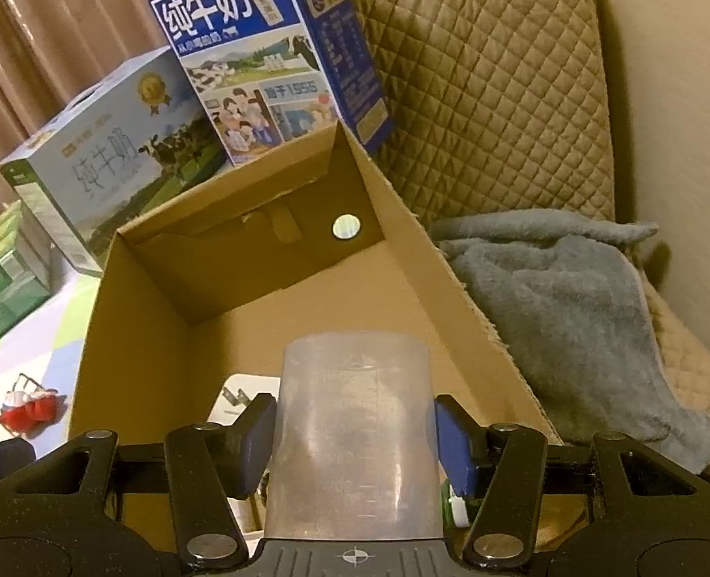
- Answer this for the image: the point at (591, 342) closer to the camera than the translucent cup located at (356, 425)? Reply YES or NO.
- NO
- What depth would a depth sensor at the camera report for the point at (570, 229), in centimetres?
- 70 centimeters
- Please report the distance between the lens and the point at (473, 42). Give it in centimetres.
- 60 centimeters
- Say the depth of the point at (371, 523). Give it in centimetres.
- 11 centimeters
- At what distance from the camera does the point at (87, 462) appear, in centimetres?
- 8 centimeters
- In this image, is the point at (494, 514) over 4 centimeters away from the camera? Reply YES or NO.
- YES
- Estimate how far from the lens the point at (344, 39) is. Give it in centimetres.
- 50 centimeters
